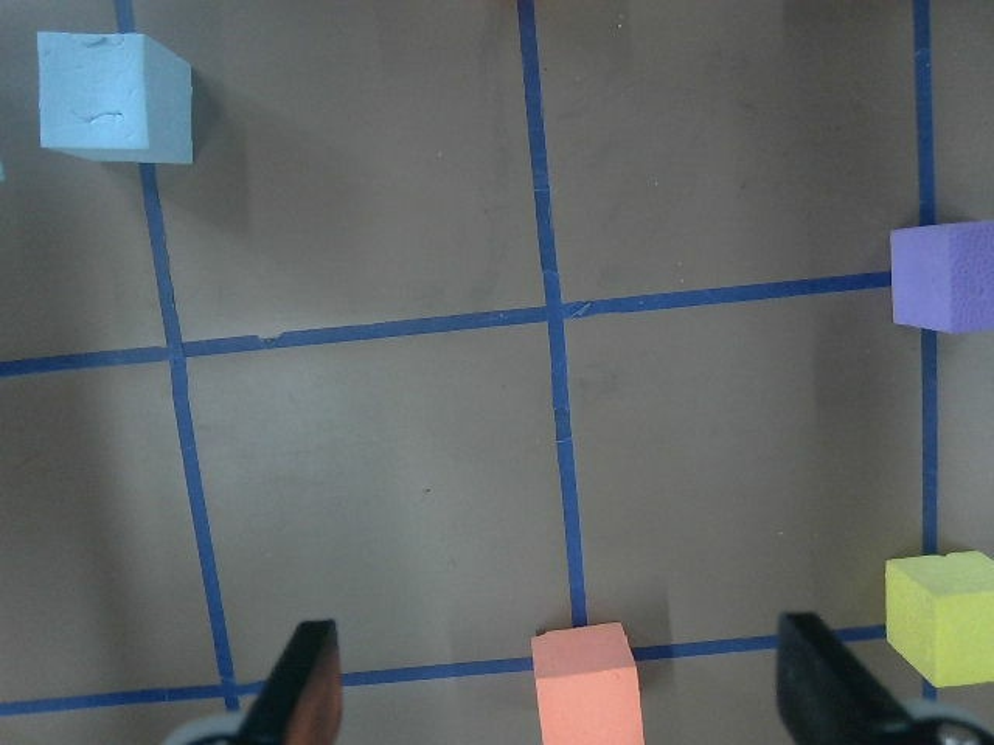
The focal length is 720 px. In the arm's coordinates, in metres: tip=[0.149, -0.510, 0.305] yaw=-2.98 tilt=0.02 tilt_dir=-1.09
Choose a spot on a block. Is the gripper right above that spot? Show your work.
Block: pixel (115, 93)
Going straight down, the gripper lands at: (524, 421)
Error right in the picture ~ -0.213 m
Error up in the picture ~ 0.190 m
Picture right, in the arm's axes = (cos(yaw), sin(yaw)) = (cos(-2.98), sin(-2.98)) = (-0.987, -0.161)
Picture up, in the arm's axes = (-sin(yaw), cos(yaw)) = (0.161, -0.987)
Move = error right * picture right + error up * picture up = -0.213 * (-0.987, -0.161) + 0.190 * (0.161, -0.987) = (0.241, -0.153) m
Goal = tip + move = (0.149, -0.510) + (0.241, -0.153) = (0.390, -0.663) m
Distance to move = sqrt(0.241**2 + (-0.153)**2) = 0.285 m
Lined up (within 0.02 m)? 0.285 >= 0.02, so no
